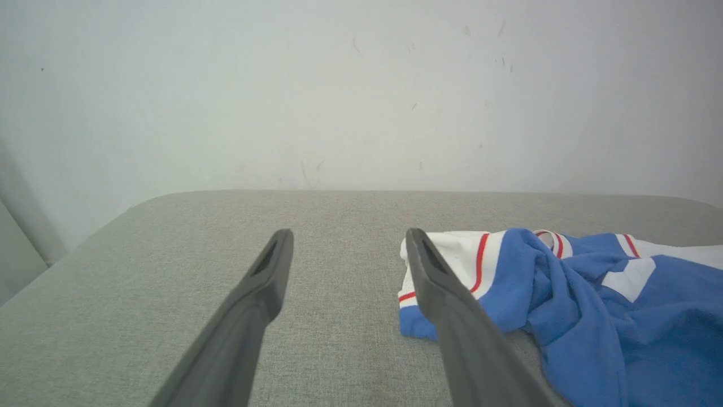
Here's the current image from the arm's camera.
What's the camera's distance to point column 53, row 98?
Approx. 554 mm.
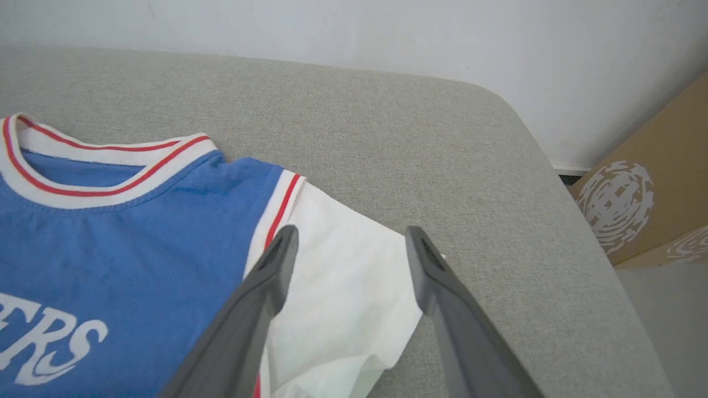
What's the camera's distance to point column 223, row 179?
Approx. 209 mm.
